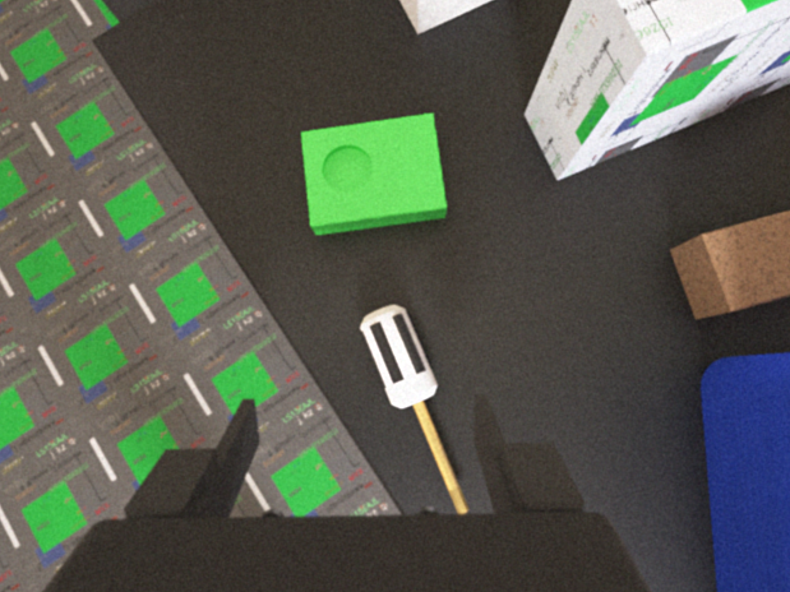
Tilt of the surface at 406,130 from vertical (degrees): 90
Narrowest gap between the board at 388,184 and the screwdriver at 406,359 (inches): 1.6
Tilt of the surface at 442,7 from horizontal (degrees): 90
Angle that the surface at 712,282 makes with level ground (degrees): 89
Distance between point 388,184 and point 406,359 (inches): 3.1
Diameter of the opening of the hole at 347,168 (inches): 0.9
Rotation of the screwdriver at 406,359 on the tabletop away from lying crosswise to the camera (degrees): 67
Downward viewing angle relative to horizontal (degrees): 80
